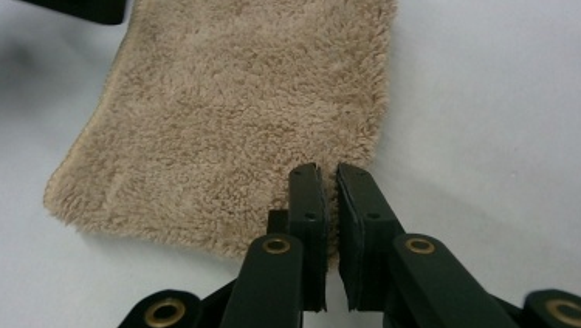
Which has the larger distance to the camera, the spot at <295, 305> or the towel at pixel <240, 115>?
the towel at pixel <240, 115>
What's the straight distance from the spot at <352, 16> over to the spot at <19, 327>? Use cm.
18.3 cm
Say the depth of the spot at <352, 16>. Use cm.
14.1 cm
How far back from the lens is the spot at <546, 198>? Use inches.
4.2 in
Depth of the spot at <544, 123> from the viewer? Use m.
0.118 m
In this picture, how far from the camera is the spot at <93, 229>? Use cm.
12.9 cm
